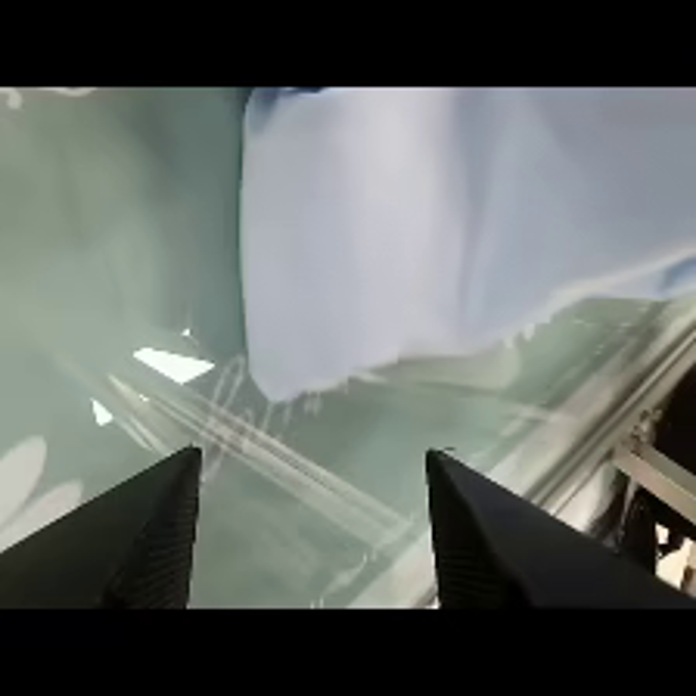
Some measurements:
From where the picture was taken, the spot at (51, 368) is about 0.193 m away.
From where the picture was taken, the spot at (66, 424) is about 0.202 m away.
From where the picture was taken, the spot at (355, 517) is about 0.325 m away.
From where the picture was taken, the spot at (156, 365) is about 0.219 m away.
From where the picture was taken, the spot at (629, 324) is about 0.498 m away.
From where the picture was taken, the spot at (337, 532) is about 0.318 m away.
